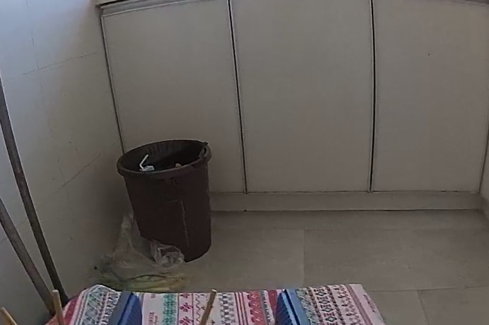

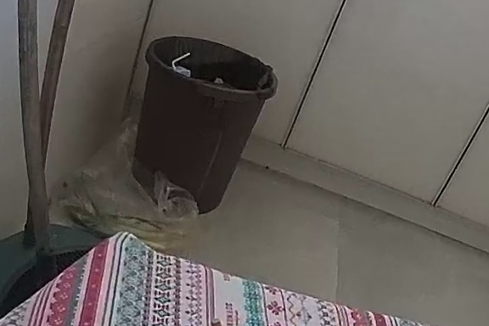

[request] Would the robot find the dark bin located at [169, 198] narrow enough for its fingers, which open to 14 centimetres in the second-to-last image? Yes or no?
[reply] no
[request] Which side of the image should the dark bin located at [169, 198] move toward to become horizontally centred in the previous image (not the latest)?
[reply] right
